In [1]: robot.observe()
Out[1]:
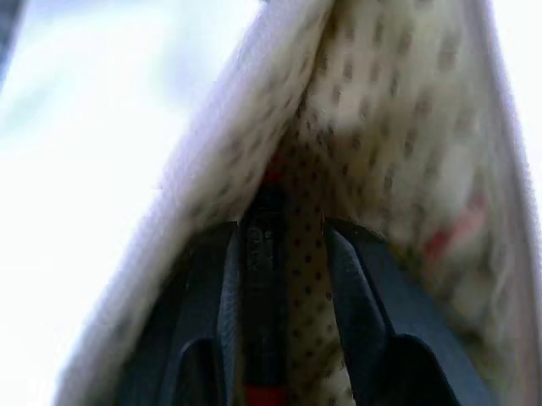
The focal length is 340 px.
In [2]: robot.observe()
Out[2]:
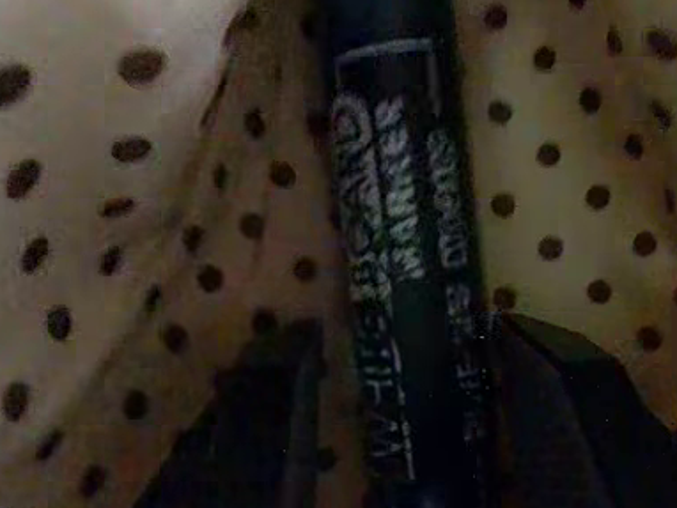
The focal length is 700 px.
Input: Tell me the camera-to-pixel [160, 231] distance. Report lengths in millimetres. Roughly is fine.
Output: Around 99 millimetres
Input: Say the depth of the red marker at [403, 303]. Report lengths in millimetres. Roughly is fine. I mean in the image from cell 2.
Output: Around 97 millimetres
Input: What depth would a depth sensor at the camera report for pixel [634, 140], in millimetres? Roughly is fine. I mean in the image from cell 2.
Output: Around 103 millimetres
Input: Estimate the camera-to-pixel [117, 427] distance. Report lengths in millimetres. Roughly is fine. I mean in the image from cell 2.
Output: Around 96 millimetres
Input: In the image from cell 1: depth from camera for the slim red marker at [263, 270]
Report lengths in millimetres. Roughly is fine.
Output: Around 118 millimetres
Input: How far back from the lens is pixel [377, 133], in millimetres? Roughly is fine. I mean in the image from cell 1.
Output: Around 91 millimetres
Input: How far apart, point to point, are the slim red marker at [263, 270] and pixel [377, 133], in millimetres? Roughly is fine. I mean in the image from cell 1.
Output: Around 60 millimetres
